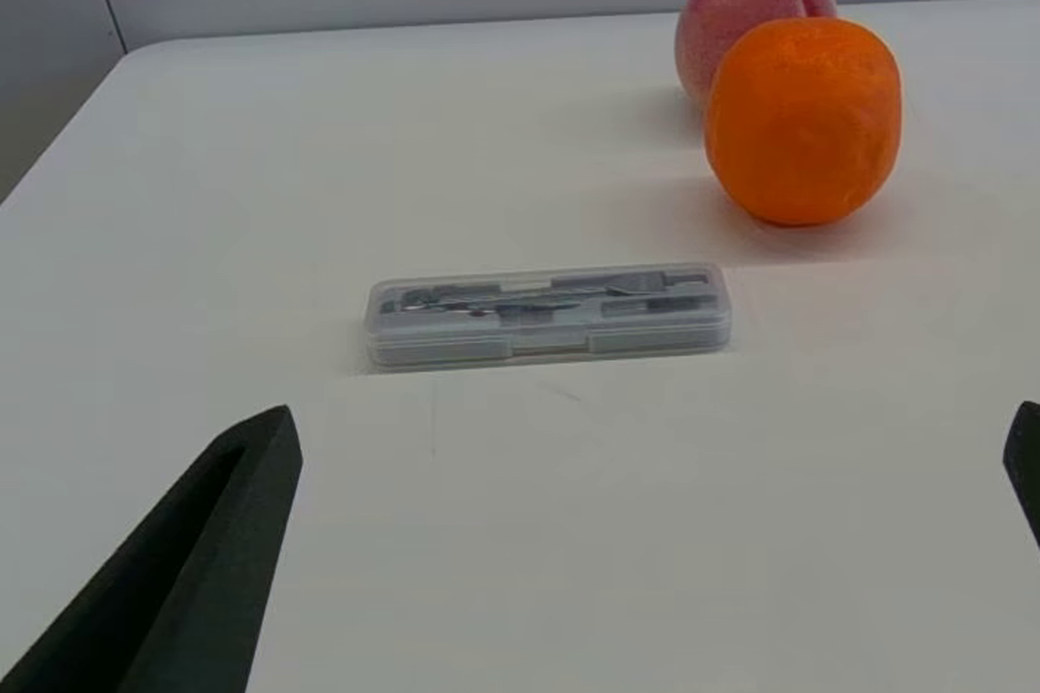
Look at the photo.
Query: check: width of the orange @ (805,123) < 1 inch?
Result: no
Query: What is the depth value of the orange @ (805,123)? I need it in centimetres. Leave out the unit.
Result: 34.3
